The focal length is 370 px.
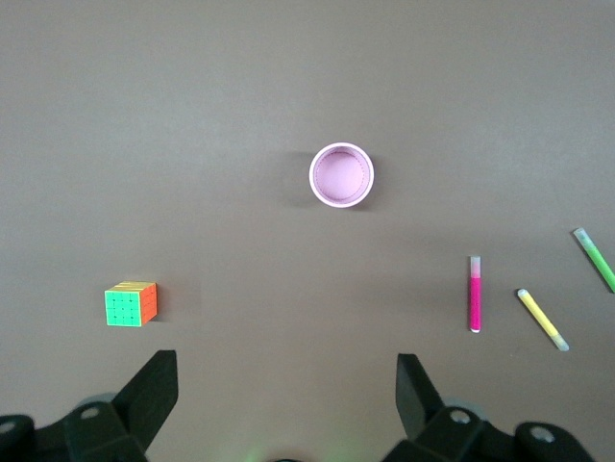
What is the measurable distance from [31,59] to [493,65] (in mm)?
751

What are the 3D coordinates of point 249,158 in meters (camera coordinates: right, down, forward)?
(-0.102, -0.128, 0.621)

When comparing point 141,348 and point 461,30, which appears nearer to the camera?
point 461,30

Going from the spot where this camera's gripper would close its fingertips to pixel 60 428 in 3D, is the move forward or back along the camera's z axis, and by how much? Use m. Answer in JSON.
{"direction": "back", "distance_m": 0.061}

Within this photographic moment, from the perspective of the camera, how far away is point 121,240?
0.655 metres

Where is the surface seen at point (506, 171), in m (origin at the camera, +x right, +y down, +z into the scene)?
(0.320, -0.103, 0.602)

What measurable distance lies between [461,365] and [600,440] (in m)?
0.282

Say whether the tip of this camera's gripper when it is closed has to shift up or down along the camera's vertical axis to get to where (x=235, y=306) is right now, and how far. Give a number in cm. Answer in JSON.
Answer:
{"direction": "down", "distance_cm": 6.5}

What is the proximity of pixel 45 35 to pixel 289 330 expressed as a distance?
0.639 meters

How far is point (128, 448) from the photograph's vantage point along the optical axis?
84 mm

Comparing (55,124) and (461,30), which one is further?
(55,124)

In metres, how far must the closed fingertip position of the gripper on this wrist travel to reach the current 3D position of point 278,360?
0.536

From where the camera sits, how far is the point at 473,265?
2.044 ft

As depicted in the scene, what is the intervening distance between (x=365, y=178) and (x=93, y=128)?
0.465 metres

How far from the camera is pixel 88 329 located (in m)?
0.684

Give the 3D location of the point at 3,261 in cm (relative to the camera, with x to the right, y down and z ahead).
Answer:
(-55.8, 4.8, 67.1)

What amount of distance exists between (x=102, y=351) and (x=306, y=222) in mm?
453

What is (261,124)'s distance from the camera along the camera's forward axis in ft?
2.007

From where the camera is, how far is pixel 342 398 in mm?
677

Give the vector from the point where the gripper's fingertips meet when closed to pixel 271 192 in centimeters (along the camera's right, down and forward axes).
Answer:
(-5.5, -13.5, 46.4)

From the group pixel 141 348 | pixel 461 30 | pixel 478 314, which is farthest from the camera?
pixel 141 348

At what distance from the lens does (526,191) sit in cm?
60.5

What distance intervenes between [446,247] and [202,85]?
486 mm

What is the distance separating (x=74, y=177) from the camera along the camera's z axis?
642mm

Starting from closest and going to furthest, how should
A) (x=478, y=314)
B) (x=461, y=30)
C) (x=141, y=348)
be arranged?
(x=461, y=30)
(x=478, y=314)
(x=141, y=348)

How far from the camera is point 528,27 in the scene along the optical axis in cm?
56.7
